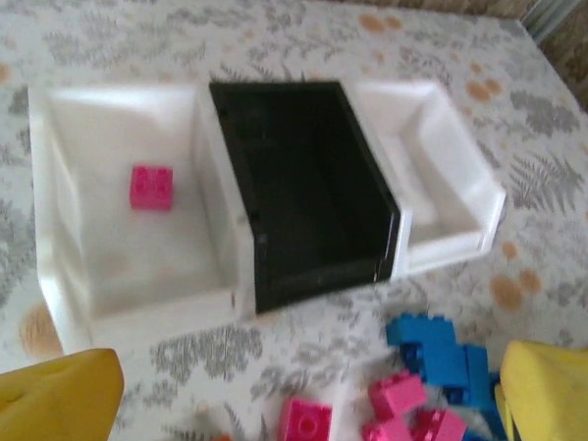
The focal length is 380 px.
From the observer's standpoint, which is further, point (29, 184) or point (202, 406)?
point (29, 184)

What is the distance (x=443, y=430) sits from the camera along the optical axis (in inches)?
10.87

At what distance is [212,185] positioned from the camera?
293mm

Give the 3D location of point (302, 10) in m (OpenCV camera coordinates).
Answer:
(0.012, -0.283, 0.515)

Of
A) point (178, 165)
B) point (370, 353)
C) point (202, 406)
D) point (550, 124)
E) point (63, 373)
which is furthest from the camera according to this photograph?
point (550, 124)

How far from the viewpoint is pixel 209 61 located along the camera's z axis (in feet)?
1.388

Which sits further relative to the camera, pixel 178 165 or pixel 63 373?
pixel 178 165

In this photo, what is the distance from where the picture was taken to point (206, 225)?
12.95 inches

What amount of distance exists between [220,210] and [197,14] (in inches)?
11.70

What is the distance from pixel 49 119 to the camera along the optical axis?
257 millimetres

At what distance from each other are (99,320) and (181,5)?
38.1 centimetres

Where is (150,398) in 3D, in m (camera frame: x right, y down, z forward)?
(-0.099, 0.123, 0.263)

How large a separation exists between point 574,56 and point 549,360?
0.809 metres

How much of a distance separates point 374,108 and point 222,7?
0.786 ft

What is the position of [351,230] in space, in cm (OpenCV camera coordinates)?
(5.3, 0.9, 35.1)

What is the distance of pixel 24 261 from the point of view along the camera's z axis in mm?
281

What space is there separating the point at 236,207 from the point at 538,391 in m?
0.208

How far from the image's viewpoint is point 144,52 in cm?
40.3

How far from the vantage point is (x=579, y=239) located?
1.517 ft

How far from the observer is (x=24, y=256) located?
0.925 feet

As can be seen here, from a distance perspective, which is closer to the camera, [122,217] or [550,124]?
[122,217]

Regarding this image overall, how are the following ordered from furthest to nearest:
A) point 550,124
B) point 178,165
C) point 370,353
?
point 550,124, point 178,165, point 370,353

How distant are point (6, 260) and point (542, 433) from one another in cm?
32.8
